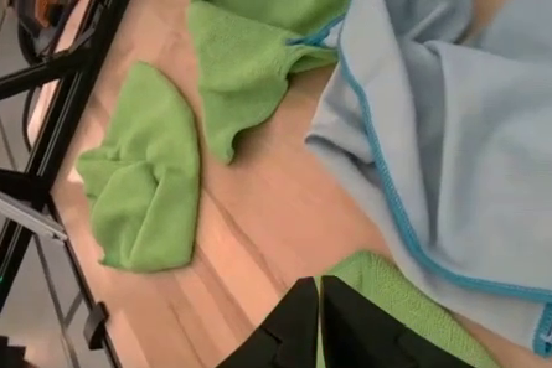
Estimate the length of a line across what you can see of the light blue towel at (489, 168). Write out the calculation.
Physical size ~ 16.8 cm
Edges: (489, 26), (489, 327)
Apparent size = 327 - 26 = 301 px
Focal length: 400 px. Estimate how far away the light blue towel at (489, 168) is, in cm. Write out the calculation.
Depth = focal length * physical size / apparent size = 400 * 16.8 / 301 = 22.3 cm
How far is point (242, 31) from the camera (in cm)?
31.5
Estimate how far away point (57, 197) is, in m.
0.614
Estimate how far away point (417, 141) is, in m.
0.223
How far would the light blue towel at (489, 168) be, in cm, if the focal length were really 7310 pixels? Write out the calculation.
Depth = focal length * physical size / apparent size = 7310 * 16.8 / 301 = 408.0 cm
